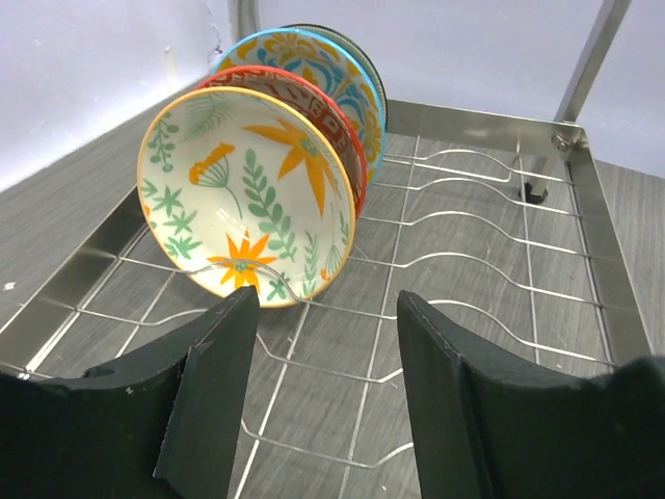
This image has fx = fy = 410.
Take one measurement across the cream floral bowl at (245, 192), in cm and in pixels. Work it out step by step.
Physical size ≈ 12.0 cm
Opposite edges: (155, 120), (337, 273)
Size in pixels = sqrt((337 - 155)^2 + (273 - 120)^2) = 238 px
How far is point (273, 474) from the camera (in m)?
0.208
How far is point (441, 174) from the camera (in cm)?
38.1
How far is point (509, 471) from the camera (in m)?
0.063
